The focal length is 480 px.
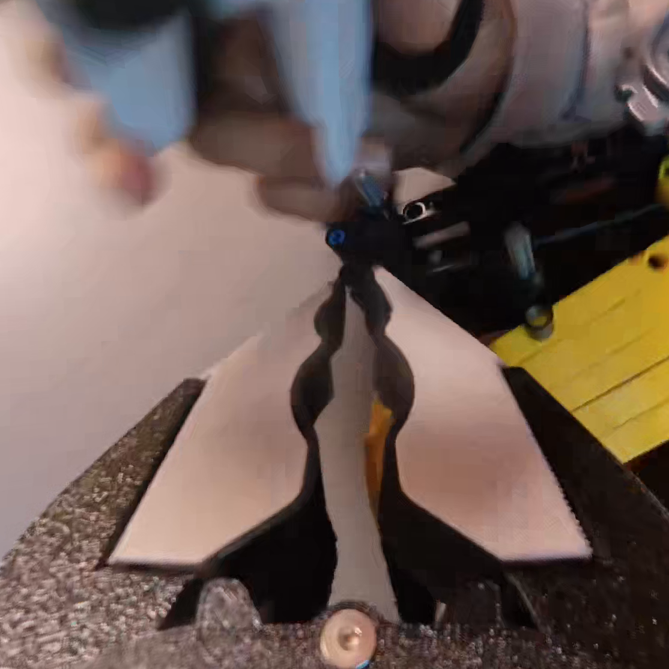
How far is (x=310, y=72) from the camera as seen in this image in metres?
0.075

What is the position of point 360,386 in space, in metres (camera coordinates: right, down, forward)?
(0.013, 0.023, 0.210)

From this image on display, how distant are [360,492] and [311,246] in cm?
11.2

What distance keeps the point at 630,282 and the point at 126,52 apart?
0.116 meters

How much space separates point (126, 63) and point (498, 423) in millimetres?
78

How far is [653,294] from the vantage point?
114 mm

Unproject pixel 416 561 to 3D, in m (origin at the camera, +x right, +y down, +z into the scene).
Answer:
(0.013, 0.035, 0.073)

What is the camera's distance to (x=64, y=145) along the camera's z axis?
0.218 metres

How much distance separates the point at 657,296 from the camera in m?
0.113

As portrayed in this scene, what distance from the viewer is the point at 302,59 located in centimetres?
7.2

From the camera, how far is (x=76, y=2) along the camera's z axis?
0.041 meters

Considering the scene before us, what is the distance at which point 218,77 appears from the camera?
0.131m

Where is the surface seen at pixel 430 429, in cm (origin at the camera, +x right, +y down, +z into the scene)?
(1.7, 1.7, 8.3)

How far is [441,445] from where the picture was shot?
8.0 centimetres

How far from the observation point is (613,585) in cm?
5.9
